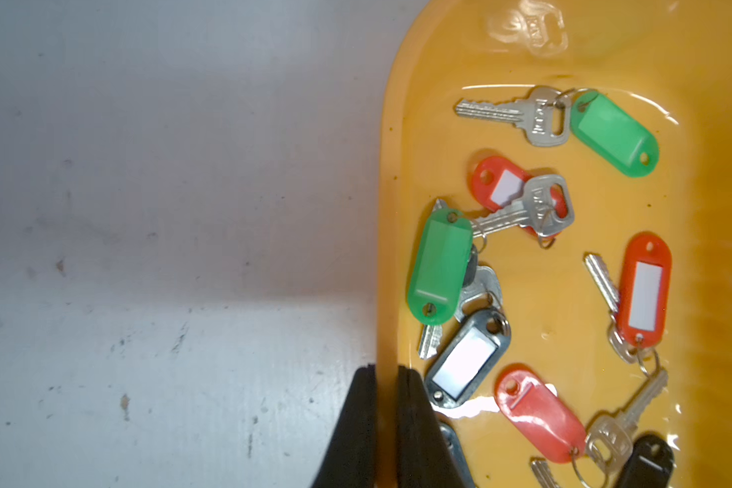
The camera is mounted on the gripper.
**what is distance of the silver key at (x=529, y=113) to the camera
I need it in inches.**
Looks like 6 in.

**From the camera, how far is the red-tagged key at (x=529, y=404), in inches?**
Approximately 6 in.

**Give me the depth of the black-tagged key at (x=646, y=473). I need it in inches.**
The depth is 6 in.

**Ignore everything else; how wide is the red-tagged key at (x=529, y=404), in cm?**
2 cm, roughly.

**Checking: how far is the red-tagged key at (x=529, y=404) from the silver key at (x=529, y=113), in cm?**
13 cm

